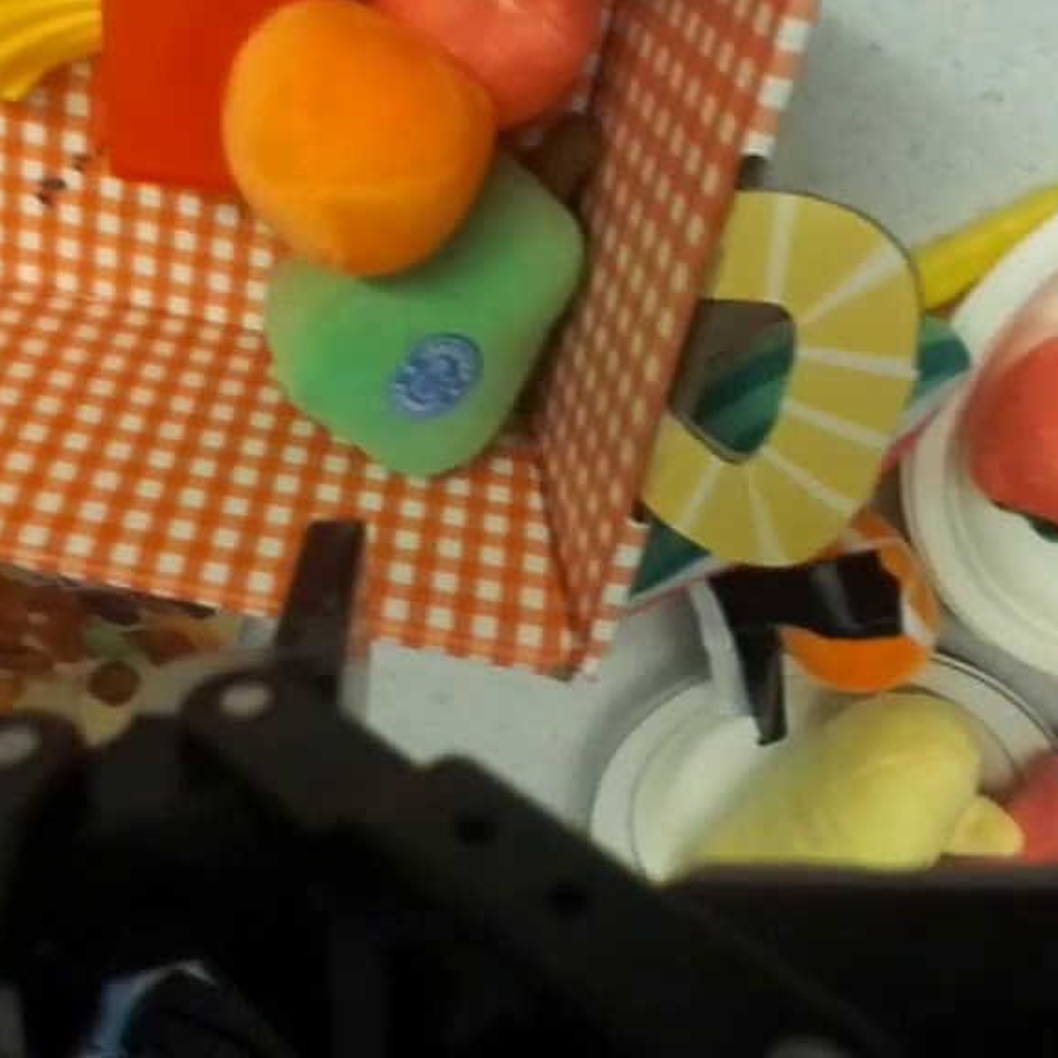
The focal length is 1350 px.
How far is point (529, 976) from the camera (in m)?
0.079
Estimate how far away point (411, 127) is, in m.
0.267
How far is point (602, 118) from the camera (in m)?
0.328
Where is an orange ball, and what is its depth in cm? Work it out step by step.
Position in the image: (359, 116)
Opposite edges: (248, 39), (453, 229)
Size in the image = √((453 - 248)² + (229 - 39)²) = 280 px
Actual size ≈ 5.6 cm
Distance from the camera = focal length × actual size / size in the image = 1350 × 5.6 / 280 = 27.0 cm
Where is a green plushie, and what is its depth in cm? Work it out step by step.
Position in the image: (402, 346)
Opposite edges: (289, 398), (582, 265)
Size in the image = √((582 - 289)² + (398 - 265)²) = 322 px
Actual size ≈ 7.7 cm
Distance from the camera = focal length × actual size / size in the image = 1350 × 7.7 / 322 = 32.3 cm
